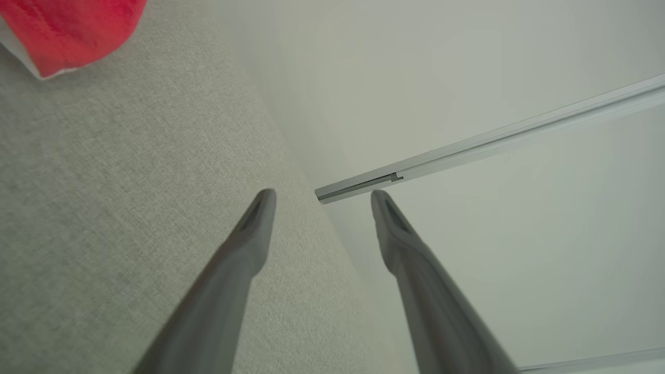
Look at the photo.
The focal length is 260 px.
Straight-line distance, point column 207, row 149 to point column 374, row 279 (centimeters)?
84.5 centimeters
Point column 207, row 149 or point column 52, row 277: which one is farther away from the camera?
point column 207, row 149
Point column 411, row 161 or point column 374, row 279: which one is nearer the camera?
point column 411, row 161
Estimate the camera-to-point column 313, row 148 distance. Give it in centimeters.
71.3 centimeters
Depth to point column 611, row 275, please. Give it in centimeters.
76.6 centimeters
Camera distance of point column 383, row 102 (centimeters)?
63.7 centimeters
